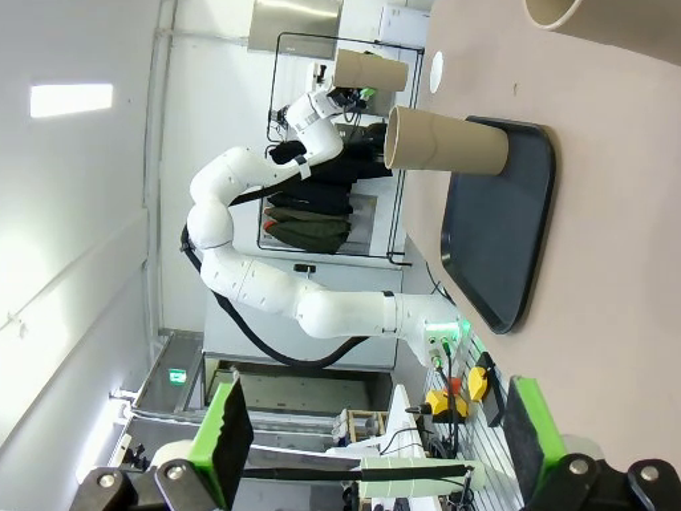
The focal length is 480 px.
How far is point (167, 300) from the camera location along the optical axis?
4.650 m

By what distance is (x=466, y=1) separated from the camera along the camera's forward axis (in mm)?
815

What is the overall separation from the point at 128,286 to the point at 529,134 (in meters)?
3.919

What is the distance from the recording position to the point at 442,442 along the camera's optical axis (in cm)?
105.0

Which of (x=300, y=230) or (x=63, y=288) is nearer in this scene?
(x=63, y=288)

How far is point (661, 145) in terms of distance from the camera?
0.316 metres

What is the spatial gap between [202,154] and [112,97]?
125.9 centimetres

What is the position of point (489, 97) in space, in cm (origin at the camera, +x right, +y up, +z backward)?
(23.0, 24.8, -70.0)

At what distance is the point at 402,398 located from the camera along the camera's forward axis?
1.382 meters

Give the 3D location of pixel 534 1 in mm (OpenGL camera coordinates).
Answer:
(112, 150, -240)

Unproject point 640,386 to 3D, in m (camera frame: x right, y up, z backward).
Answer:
(0.237, -0.105, -0.321)

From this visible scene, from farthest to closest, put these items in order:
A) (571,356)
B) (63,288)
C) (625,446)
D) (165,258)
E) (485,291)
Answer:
(165,258), (63,288), (485,291), (571,356), (625,446)

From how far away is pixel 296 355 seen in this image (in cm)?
467.3

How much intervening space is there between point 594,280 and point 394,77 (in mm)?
758

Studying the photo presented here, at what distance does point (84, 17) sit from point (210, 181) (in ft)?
7.391

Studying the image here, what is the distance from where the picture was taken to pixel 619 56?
368 mm

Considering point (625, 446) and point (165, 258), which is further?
point (165, 258)

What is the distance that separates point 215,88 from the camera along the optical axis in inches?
160.73

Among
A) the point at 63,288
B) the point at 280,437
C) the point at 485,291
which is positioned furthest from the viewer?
the point at 280,437

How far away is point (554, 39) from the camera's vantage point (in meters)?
0.492

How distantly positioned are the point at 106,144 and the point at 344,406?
12.371 ft

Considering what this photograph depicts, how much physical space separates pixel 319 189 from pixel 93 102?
2.128 meters
